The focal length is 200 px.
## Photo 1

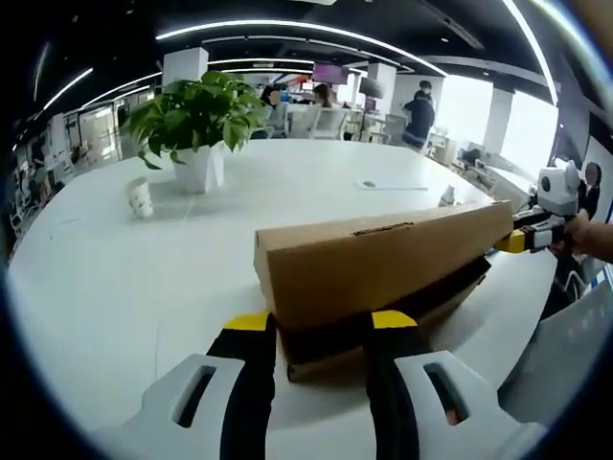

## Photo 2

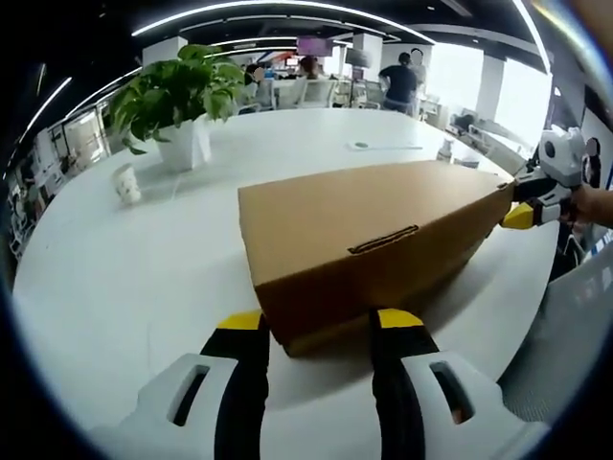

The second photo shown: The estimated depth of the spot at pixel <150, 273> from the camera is 0.211 meters.
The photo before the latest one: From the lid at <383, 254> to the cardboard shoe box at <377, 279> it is 0.013 meters.
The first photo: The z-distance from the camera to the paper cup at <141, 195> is 0.326 meters.
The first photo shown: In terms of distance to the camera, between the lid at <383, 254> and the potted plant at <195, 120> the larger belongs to the potted plant.
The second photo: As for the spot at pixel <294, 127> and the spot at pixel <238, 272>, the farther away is the spot at pixel <294, 127>.
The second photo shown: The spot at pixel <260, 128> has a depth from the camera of 0.657 meters.
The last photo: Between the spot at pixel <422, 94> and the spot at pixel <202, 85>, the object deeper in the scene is the spot at pixel <422, 94>.
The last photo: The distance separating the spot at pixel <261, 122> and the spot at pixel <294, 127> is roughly 0.183 meters.
